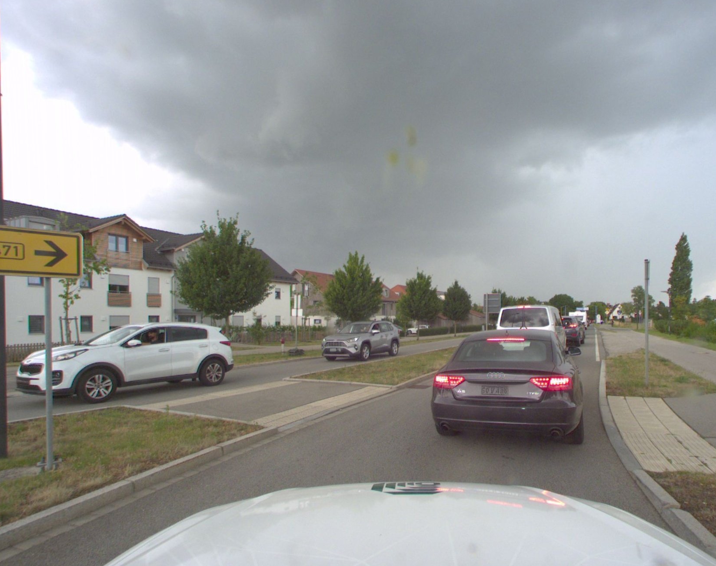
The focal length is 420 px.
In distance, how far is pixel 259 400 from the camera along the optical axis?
8.33 meters

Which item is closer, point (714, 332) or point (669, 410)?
point (669, 410)

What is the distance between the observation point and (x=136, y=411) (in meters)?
7.50

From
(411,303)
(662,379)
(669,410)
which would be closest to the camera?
(669,410)

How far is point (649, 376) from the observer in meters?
9.15

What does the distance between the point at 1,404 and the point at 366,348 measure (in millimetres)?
11027

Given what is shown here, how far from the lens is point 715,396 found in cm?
678

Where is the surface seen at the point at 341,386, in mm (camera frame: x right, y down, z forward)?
(-364, 2454, 10006)

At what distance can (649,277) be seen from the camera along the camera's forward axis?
8.16 meters

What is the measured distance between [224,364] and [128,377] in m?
2.38

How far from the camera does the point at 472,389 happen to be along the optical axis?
4596 mm

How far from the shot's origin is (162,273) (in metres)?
34.9

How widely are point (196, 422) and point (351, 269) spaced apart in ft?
82.2

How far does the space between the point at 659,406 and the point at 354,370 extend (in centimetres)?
833

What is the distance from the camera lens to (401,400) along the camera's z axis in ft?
26.9

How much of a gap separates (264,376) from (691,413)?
416 inches

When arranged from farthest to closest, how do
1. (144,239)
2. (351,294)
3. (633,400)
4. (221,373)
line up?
(144,239) > (351,294) > (221,373) > (633,400)

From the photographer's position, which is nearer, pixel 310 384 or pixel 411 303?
pixel 310 384

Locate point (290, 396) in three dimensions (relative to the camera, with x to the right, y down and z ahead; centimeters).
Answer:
(-136, 232, 869)

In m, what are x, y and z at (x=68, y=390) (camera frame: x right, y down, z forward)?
(-5.55, 2.10, 8.64)

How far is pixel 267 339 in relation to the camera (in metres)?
38.5

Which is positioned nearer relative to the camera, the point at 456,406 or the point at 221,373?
the point at 456,406

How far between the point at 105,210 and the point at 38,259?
2.49ft
